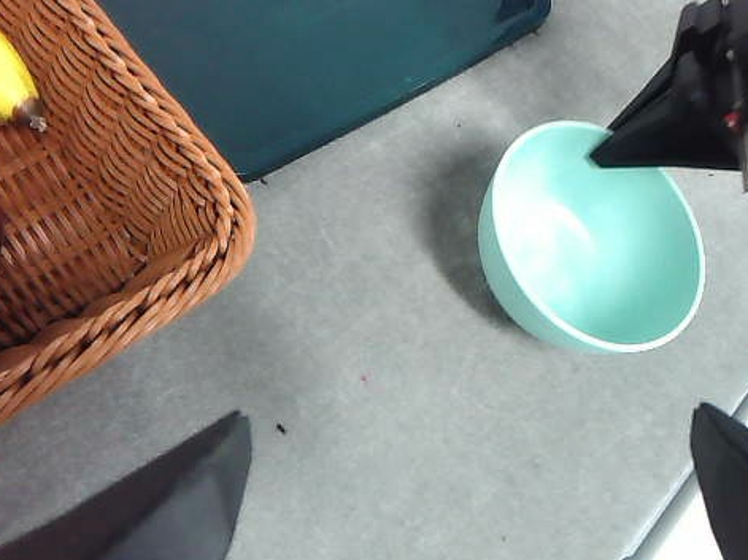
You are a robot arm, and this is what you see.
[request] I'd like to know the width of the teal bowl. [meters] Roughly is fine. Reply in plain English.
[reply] Side to side, the width of the teal bowl is about 0.12 m.
